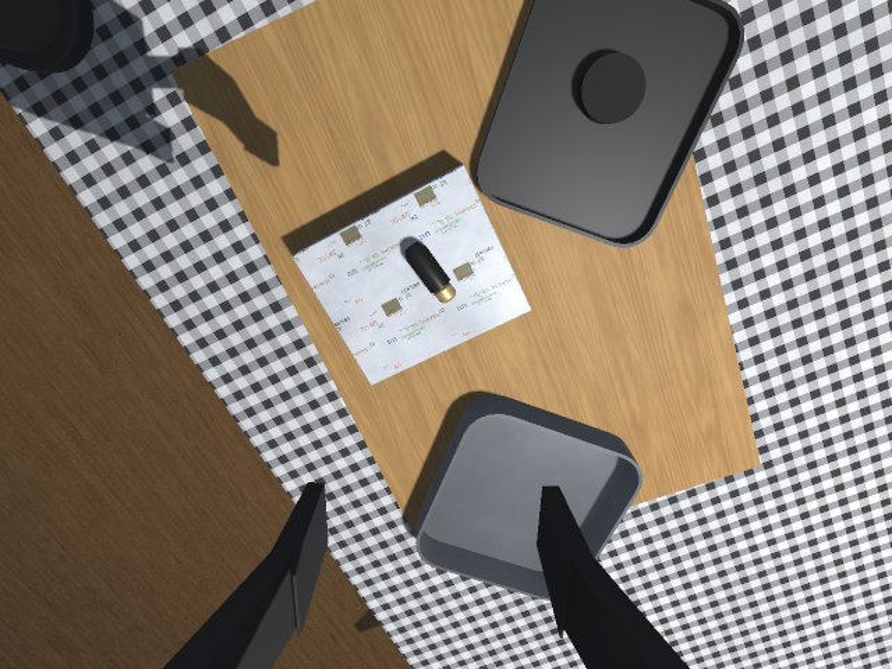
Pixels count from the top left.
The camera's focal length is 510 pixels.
hey which is nearer the gripper tips, the tray at (615, 159) or the box at (392, 290)?
The box.
What distance separates the spot at (559, 285) from the camera?
48.6 cm.
Is the closest approach of the TCP's axis to the plug at (429, 272) within 2.8 cm? Write 1 for yes and 0 for no.
1
hmm, the cap at (611, 88)... left of my hand or right?
Right.
